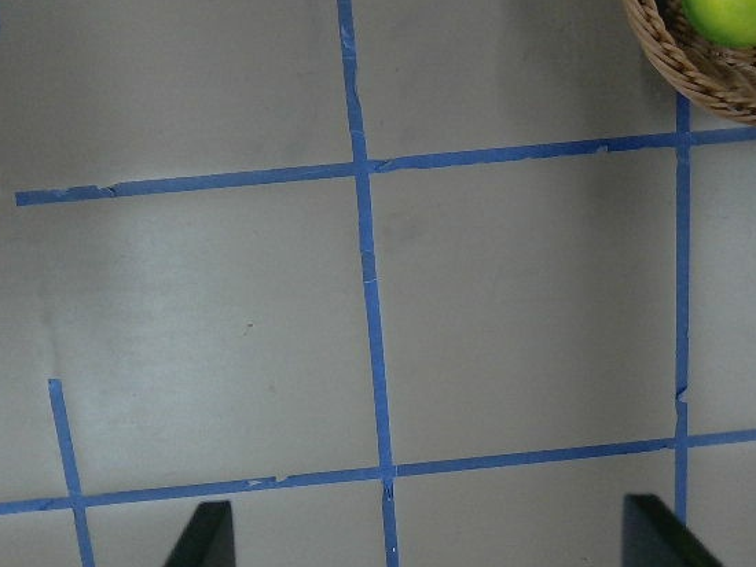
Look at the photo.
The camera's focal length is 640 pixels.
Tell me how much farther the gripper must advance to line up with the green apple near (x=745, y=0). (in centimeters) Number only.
23.7
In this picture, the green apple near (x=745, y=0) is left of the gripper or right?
right
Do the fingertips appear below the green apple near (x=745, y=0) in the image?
yes
